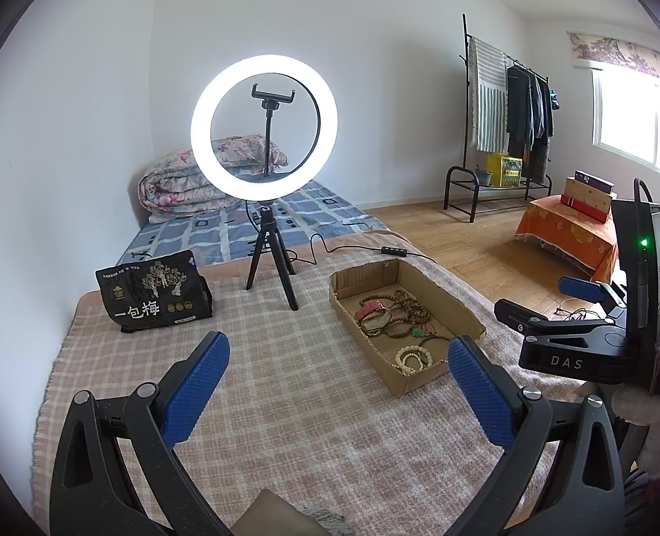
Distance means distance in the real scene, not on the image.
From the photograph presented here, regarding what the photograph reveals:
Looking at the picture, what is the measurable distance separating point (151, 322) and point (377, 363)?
1.447ft

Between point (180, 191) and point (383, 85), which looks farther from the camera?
point (383, 85)

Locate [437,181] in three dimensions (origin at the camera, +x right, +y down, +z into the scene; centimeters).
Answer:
(95.0, -76.4, 212.7)

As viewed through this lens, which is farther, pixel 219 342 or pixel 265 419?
pixel 265 419

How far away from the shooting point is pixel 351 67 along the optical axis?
1.447m

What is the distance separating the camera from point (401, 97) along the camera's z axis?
1.661 m

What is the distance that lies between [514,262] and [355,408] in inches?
54.69

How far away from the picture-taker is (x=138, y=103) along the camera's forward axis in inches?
37.24

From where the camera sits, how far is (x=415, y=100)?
5.589ft

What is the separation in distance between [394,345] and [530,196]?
3.254 meters

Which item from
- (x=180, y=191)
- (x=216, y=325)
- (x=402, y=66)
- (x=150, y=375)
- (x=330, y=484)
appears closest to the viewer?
(x=330, y=484)

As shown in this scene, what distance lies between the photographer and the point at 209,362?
0.091 meters

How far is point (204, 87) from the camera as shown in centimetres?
120.4

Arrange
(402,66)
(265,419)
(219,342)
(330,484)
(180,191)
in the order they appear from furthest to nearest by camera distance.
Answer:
(402,66), (180,191), (265,419), (330,484), (219,342)

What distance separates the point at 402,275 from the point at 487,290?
770mm

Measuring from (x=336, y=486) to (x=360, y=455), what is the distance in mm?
51

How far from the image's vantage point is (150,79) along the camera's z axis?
102.1cm

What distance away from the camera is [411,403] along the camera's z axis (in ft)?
1.052

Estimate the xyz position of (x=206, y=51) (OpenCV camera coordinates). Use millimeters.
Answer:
(-767, -1301, 1076)

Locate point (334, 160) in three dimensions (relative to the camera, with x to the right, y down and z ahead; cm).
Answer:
(2.7, -75.4, 177.0)

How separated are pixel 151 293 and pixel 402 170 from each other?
198.7 centimetres

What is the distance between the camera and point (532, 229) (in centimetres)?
133.1
